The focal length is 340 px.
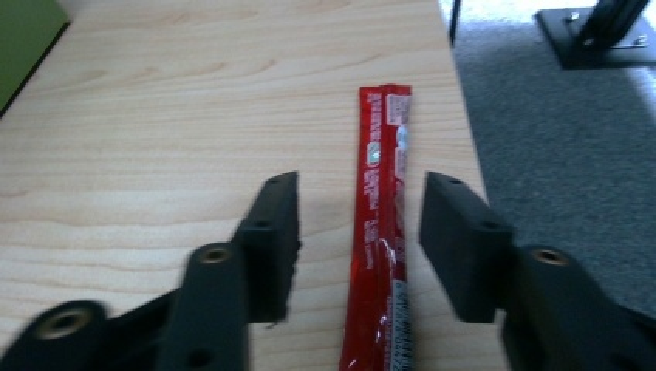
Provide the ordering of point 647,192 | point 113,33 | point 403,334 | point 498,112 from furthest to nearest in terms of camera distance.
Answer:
point 498,112 > point 647,192 > point 113,33 > point 403,334

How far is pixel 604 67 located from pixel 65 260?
4.410 feet

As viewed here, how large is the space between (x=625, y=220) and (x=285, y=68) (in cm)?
90.5

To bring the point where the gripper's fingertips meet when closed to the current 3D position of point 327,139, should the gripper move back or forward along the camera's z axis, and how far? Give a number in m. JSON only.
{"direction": "forward", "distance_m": 0.059}

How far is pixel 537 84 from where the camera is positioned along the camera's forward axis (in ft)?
3.32

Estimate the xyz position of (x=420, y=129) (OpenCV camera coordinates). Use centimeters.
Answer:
(4.6, -2.8, 16.8)

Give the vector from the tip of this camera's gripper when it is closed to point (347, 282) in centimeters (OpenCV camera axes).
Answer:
(-0.1, 3.1, 1.9)

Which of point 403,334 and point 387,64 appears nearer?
point 403,334

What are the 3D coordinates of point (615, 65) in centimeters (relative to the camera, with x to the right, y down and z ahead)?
(86.1, -35.8, 100.1)

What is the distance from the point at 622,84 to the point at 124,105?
127.3 centimetres

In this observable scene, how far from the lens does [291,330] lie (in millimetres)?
124

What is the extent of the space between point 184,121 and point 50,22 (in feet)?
0.53

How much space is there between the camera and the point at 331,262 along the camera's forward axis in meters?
0.14

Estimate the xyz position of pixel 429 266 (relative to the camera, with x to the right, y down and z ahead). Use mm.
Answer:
(34, 27, 112)

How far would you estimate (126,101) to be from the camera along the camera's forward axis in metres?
0.20

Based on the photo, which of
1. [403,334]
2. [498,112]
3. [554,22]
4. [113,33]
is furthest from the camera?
[554,22]

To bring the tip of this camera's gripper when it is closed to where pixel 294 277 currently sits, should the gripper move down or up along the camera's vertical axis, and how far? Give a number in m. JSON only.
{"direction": "down", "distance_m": 0.030}

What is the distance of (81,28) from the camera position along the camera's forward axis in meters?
0.26

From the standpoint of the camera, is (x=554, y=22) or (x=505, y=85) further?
(x=554, y=22)

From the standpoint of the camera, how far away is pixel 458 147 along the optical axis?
0.524ft

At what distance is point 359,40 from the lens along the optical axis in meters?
0.21

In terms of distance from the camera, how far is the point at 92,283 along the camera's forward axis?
14.2 cm

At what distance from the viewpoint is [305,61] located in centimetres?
20.8

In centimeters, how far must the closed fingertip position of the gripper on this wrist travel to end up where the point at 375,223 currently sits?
1.0

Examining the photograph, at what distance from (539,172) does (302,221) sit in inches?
35.01

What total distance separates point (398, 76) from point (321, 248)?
0.362 ft

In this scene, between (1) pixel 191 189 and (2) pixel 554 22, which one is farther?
(2) pixel 554 22
